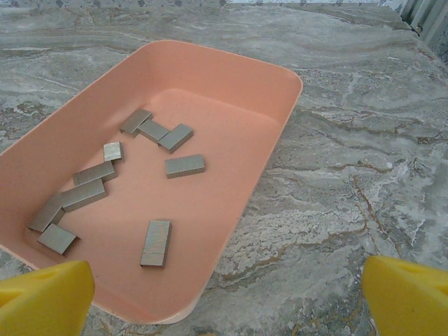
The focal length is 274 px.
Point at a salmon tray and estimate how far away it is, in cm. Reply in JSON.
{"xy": [280, 70], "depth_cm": 19.7}
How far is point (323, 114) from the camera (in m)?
0.233
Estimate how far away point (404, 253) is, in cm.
15.8
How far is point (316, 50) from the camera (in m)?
0.298
